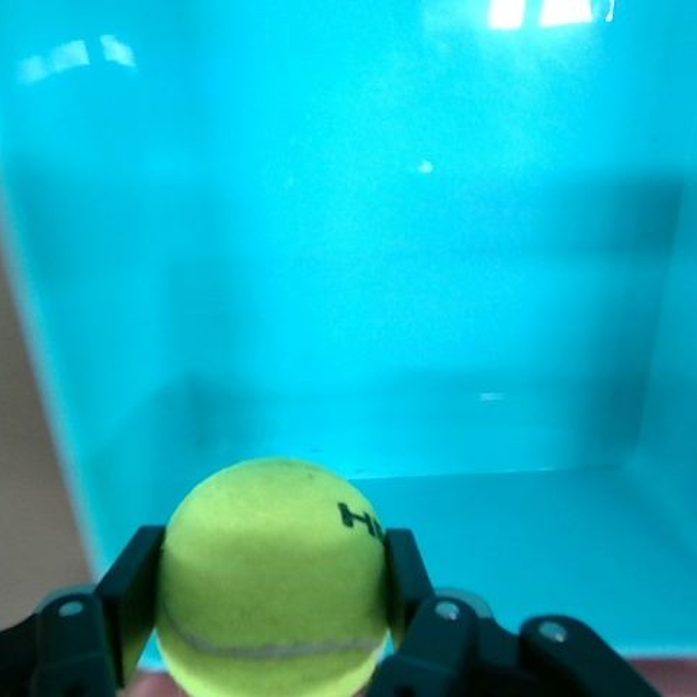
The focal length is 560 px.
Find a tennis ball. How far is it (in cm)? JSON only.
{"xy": [272, 574], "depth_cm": 12.3}
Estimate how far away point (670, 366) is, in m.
0.253
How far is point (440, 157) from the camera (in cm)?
23.4
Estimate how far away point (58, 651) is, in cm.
10.0
